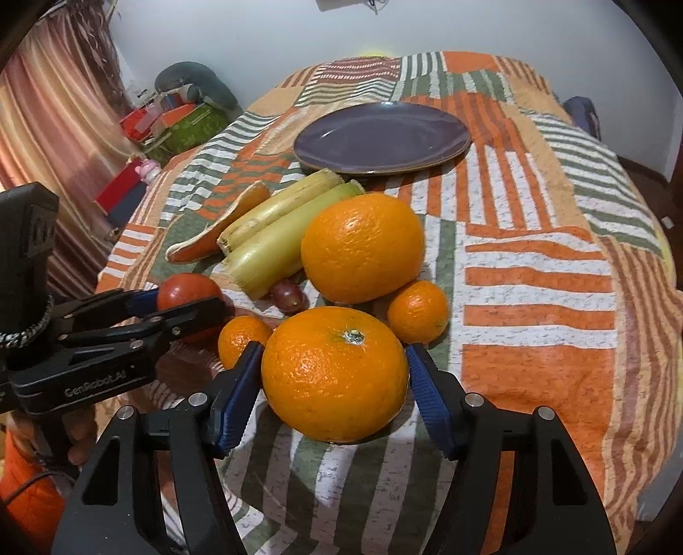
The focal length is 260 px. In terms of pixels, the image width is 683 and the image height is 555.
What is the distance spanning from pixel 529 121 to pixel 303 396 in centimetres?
39.3

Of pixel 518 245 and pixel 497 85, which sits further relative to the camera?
pixel 497 85

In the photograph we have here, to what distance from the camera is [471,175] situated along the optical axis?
197 mm

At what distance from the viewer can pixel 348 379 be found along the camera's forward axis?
8.7 centimetres

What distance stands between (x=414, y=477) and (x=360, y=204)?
12.4cm

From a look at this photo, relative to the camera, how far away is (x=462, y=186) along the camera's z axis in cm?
19.3

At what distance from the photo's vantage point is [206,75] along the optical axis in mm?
1060

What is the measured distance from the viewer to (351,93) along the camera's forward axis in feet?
1.297

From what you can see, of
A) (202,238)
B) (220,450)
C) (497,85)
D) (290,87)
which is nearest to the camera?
(220,450)

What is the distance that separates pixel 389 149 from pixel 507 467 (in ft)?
0.927

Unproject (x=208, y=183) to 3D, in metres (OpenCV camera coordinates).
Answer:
(-0.171, -0.135, 0.313)

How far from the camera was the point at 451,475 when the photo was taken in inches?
2.97

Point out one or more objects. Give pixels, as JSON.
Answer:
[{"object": "striped curtain", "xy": [56, 111]}]

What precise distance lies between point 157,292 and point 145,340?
0.249 ft

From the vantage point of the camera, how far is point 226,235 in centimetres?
19.1

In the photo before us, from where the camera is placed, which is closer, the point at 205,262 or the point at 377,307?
the point at 377,307

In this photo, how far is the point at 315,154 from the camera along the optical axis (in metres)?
0.256

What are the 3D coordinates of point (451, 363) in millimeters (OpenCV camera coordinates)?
(61, 42, 122)
